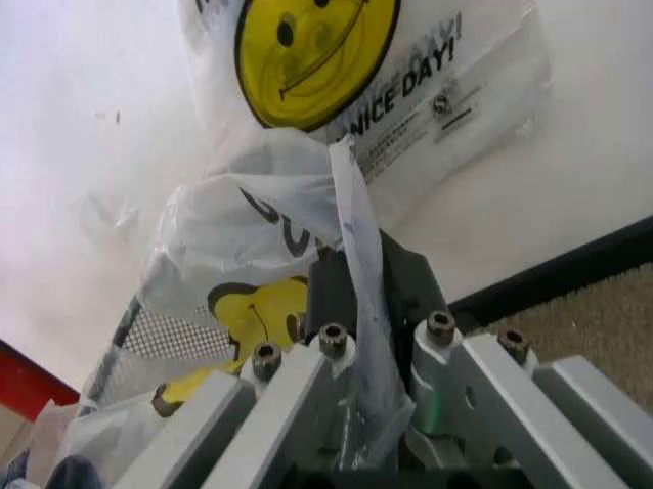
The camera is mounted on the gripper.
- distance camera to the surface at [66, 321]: 58.8 centimetres
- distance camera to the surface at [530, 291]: 43.5 centimetres
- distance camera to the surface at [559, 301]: 42.9 centimetres
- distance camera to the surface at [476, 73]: 31.3 centimetres
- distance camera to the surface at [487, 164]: 36.0 centimetres
